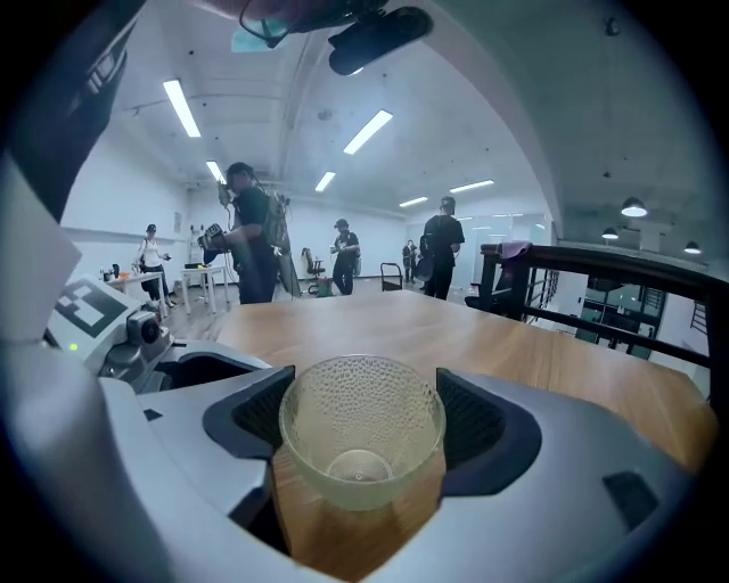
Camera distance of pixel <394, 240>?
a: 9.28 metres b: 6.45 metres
b
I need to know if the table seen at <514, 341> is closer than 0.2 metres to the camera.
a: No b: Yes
a
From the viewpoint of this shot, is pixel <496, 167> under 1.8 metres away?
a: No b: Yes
a
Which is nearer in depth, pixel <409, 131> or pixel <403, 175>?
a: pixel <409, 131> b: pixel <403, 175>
a
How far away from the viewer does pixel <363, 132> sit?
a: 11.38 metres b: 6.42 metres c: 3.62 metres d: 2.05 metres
d
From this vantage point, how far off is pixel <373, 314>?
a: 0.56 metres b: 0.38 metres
a
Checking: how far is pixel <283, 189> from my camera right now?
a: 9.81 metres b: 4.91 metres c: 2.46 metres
b
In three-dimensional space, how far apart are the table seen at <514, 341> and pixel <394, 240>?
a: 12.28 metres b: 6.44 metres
b
